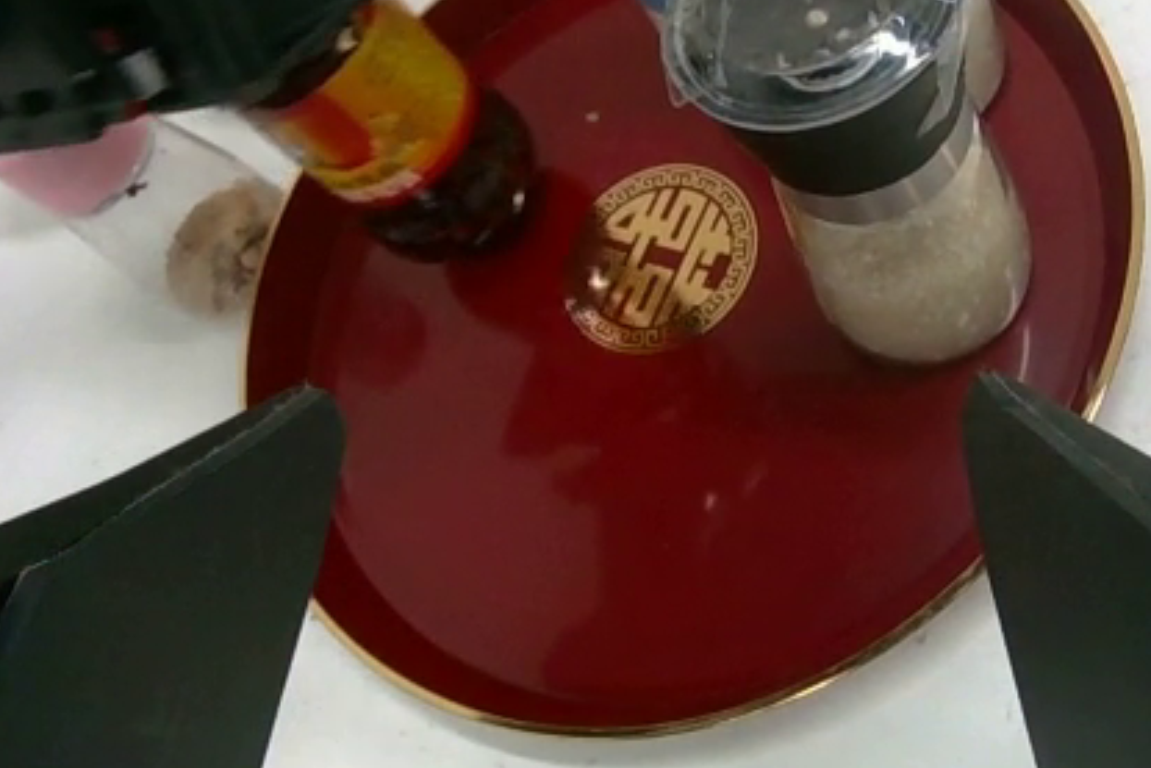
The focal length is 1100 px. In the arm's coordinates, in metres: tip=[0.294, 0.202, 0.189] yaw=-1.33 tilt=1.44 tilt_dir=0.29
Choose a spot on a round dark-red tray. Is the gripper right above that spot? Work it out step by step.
Round dark-red tray: pixel (653, 530)
Where the gripper would land: (894, 632)
Error right in the picture ≈ -0.072 m
Error up in the picture ≈ 0.040 m
Picture right, in the arm's axes = (cos(yaw), sin(yaw)) = (cos(-1.33), sin(-1.33)) = (0.238, -0.971)
Picture up, in the arm's axes = (-sin(yaw), cos(yaw)) = (0.971, 0.238)
Move = error right × picture right + error up × picture up = -0.072 × (0.238, -0.971) + 0.040 × (0.971, 0.238) = (0.022, 0.079) m
Goal = tip + move = (0.294, 0.202) + (0.022, 0.079) = (0.316, 0.281) m
Distance to move = √(0.022² + 0.079²) = 0.082 m
Lined up (within 0.02 m)? 0.082 ≥ 0.02, so no
